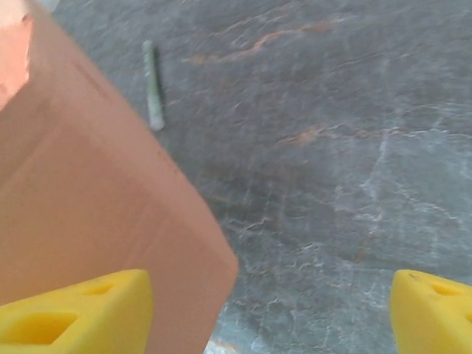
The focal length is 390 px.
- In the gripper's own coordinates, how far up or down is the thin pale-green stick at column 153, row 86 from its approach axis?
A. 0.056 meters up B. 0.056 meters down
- B
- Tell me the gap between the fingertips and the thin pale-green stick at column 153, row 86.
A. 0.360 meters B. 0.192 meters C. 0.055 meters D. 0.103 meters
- A
